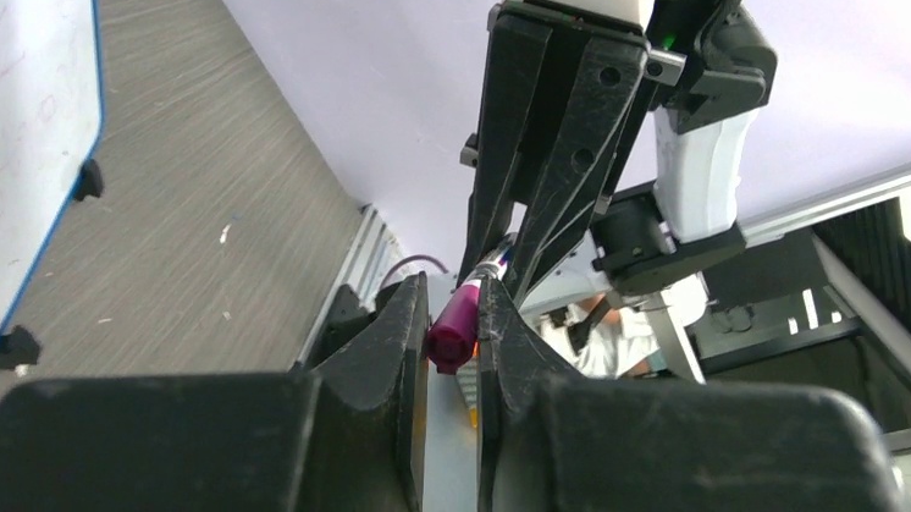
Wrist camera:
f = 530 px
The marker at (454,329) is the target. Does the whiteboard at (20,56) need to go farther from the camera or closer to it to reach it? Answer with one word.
closer
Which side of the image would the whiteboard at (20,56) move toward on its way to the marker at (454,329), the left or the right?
right
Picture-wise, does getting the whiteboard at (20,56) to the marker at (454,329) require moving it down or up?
down
